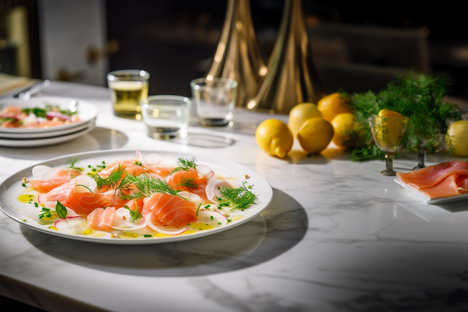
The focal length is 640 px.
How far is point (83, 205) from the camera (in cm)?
79.4
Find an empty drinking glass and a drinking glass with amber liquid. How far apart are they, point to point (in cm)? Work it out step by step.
Empty drinking glass: pixel (166, 116), depth ≈ 111.3 cm
Drinking glass with amber liquid: pixel (128, 91), depth ≈ 121.5 cm
Difference across the image ≈ 9.9 cm
Depth difference = 121.5 − 111.3 = 10.2 cm
Distance = √(difference across the image² + depth difference²) = √(9.9² + 10.2²) = 14.2 cm
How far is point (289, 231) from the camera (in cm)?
80.3
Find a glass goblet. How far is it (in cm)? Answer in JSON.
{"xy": [388, 137], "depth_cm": 91.1}
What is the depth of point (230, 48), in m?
1.293
